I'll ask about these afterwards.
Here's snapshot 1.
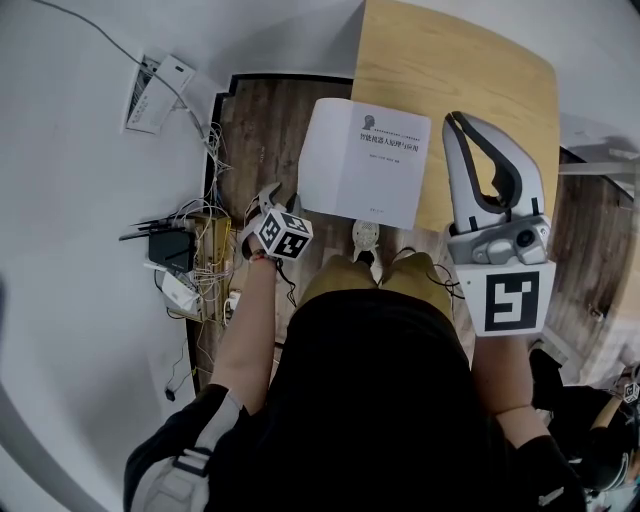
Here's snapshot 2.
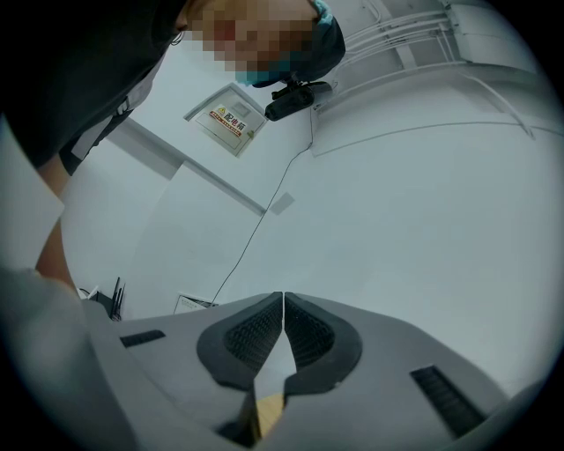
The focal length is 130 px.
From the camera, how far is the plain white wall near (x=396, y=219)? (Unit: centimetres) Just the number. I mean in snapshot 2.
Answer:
46.6
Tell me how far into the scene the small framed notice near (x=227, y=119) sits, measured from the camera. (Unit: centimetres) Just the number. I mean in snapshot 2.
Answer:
80.7
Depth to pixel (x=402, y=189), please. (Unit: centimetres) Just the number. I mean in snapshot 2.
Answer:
48.9
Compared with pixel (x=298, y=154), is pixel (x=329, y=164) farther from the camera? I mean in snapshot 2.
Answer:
No.
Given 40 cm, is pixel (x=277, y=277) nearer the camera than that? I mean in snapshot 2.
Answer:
No.
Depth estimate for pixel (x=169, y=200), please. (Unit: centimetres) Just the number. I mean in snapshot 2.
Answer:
64.8
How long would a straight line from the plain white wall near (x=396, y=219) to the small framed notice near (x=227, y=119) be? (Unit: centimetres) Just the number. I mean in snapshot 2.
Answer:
123.4
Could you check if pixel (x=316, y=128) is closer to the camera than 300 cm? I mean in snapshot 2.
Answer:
Yes.
